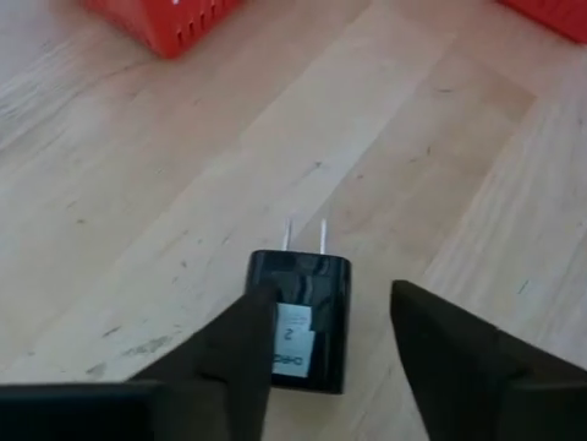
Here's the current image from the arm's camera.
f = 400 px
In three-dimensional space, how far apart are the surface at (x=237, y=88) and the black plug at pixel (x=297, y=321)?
10.1 cm.
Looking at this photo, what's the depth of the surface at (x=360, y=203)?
14.8 cm.
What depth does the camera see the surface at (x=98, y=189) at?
14.4 cm.
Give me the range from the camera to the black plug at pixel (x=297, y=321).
10.2 cm.
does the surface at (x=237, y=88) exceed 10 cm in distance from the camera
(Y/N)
Y.
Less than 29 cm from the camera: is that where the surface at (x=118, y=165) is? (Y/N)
Y.
